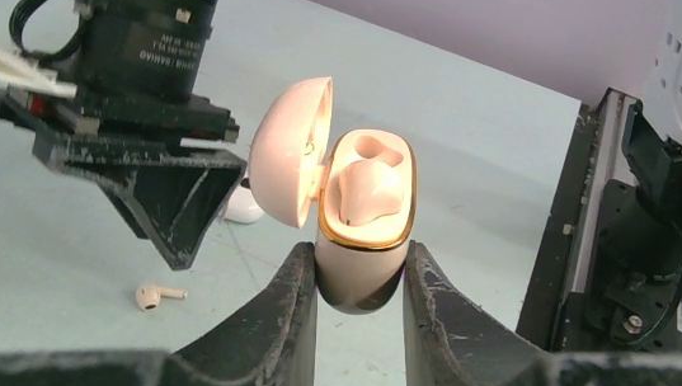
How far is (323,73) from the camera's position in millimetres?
622

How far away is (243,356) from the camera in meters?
0.075

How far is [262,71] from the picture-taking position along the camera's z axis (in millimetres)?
607

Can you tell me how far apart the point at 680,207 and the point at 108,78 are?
36.5cm

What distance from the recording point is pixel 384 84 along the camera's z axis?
2.043 feet

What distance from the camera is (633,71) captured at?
0.666m

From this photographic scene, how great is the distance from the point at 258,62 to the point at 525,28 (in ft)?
1.140

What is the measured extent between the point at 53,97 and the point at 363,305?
18.1cm

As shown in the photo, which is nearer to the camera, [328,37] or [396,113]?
[396,113]

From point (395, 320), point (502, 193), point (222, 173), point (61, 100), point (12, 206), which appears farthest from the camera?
point (502, 193)

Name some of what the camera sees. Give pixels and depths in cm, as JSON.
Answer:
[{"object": "tan charging case", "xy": [370, 201], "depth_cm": 12.2}]

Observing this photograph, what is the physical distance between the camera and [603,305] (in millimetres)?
410

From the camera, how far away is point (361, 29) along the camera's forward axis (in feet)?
2.365

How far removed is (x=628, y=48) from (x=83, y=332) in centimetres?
65.6

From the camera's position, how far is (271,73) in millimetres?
606

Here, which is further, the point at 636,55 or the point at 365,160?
the point at 636,55

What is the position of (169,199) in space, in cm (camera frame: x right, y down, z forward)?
(-8.9, 0.4, 29.1)

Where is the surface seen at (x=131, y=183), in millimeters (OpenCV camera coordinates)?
(-100, -5, 267)
